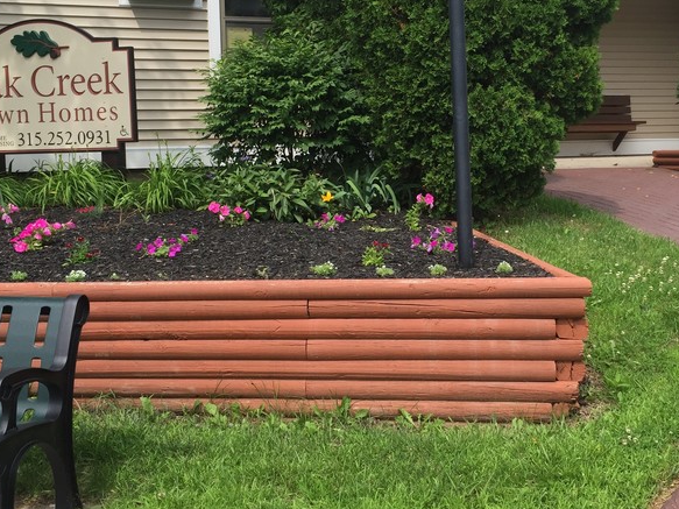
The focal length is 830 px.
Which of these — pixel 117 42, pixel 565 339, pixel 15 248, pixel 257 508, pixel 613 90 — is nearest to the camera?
pixel 257 508

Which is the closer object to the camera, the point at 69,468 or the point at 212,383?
the point at 69,468

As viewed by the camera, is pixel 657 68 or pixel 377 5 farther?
pixel 657 68

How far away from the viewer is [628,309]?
5067mm

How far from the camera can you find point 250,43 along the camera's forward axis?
6.94m

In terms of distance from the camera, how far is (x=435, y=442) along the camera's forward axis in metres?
3.70

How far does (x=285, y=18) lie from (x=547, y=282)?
192 inches

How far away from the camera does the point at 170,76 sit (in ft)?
32.0

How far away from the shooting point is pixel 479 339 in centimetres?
397

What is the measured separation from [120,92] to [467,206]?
364 cm

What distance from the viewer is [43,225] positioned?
5.67 metres

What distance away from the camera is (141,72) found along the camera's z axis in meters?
9.69

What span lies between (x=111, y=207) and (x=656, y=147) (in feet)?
35.2

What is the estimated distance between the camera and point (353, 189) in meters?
6.67

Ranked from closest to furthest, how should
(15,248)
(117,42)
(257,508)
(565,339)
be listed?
1. (257,508)
2. (565,339)
3. (15,248)
4. (117,42)

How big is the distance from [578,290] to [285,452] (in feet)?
5.02

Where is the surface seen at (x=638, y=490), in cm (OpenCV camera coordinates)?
(116, 91, 323)

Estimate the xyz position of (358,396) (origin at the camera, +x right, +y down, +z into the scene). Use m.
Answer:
(0.09, 0.68, 4.09)

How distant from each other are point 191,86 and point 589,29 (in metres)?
4.89

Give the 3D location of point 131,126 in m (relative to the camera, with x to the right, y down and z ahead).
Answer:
(-1.73, -1.07, 6.99)

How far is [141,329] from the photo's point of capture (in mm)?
4301

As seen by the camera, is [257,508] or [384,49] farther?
[384,49]

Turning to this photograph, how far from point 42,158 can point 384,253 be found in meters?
5.80
